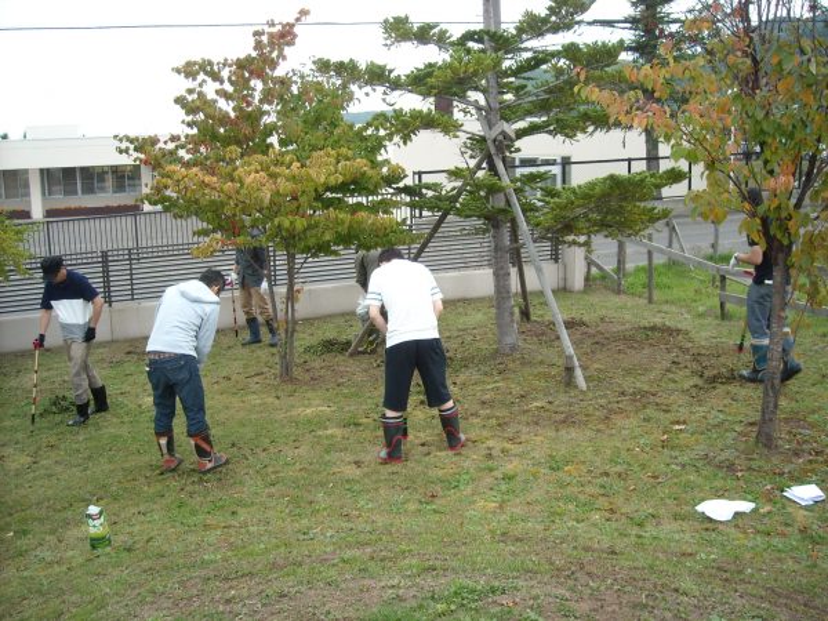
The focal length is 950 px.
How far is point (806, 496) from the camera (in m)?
6.637
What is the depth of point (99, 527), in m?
6.422
